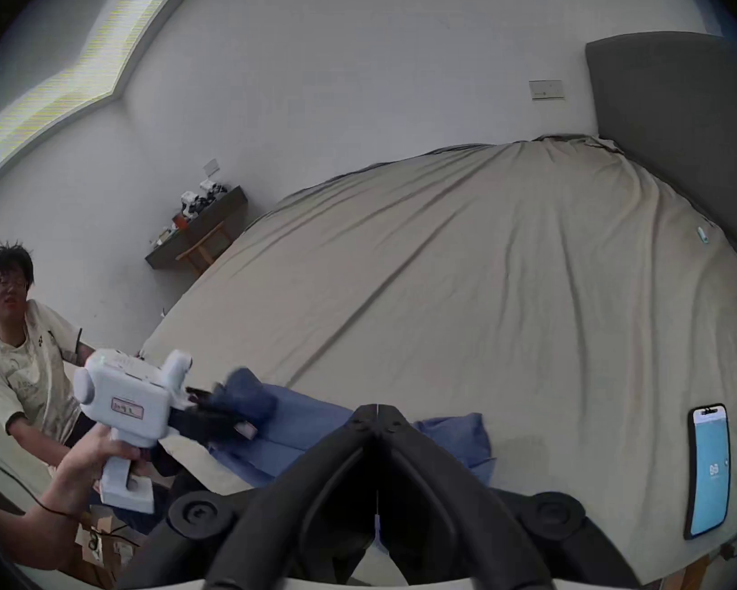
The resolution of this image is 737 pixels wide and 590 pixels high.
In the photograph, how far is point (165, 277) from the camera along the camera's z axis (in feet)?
6.207

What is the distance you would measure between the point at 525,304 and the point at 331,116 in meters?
1.379

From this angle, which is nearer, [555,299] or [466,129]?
[555,299]

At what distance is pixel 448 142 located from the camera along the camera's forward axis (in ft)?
3.706

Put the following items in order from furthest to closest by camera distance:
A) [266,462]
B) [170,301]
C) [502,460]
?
[170,301]
[266,462]
[502,460]

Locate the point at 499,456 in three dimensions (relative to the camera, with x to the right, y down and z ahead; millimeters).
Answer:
(134, 166, 208)

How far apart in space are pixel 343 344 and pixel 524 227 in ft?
1.444

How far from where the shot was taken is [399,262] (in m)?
0.533

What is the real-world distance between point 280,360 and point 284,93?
1.478 metres

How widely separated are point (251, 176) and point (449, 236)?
1.634m

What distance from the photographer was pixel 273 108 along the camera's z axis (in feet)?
3.965

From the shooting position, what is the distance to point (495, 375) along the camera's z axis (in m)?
0.278

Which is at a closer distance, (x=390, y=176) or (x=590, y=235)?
(x=590, y=235)

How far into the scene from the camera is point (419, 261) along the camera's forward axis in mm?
511

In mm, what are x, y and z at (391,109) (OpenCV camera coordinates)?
(106, -944, 1085)

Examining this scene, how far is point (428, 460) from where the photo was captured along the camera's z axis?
0.067 metres

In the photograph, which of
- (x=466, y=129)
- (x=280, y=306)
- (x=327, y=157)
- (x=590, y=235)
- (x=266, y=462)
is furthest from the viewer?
(x=327, y=157)

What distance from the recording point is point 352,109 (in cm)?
113.3

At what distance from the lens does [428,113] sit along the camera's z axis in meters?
1.049

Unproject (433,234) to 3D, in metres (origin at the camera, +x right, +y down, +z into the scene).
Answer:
(0.149, -0.141, 0.569)

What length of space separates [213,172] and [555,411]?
2285 mm

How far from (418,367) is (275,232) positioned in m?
0.943

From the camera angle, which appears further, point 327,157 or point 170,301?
point 170,301
